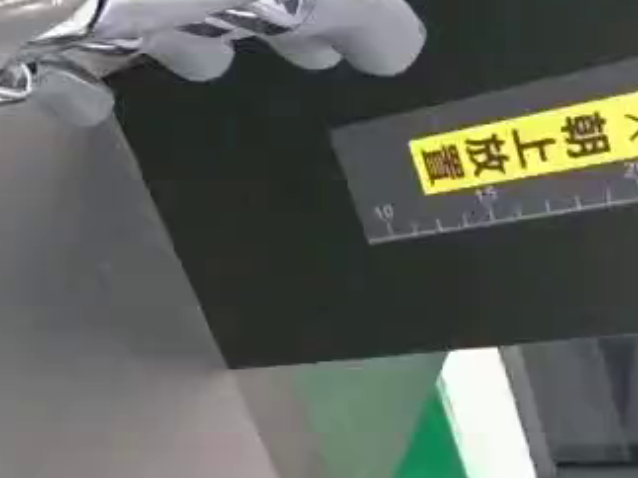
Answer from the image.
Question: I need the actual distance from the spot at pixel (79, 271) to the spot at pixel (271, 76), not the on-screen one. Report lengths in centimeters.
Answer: 9.9 centimeters or so.

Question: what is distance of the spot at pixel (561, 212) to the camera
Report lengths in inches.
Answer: That's 11.4 inches.

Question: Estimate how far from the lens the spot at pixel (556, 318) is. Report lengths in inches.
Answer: The spot at pixel (556, 318) sits about 12.1 inches away.

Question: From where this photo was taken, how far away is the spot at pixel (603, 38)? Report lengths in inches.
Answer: Approximately 10.3 inches.

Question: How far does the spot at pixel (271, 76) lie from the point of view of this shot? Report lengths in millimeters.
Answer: Roughly 303 millimeters from the viewpoint.

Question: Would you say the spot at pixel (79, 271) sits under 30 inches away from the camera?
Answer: Yes.

